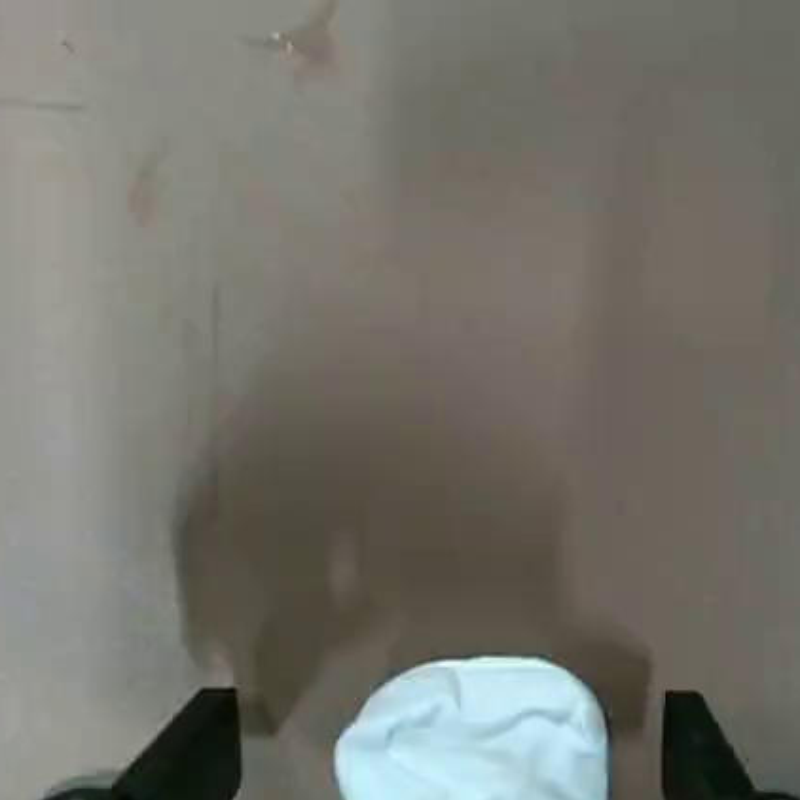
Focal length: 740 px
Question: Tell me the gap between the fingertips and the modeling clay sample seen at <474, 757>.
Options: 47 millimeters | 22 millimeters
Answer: 22 millimeters

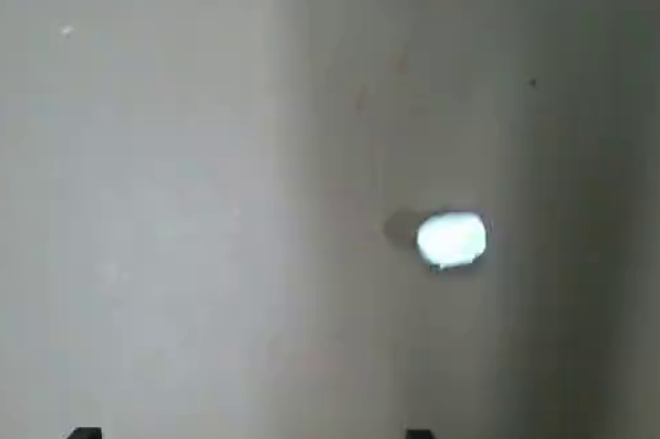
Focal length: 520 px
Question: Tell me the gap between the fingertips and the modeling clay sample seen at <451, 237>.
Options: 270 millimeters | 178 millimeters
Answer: 270 millimeters

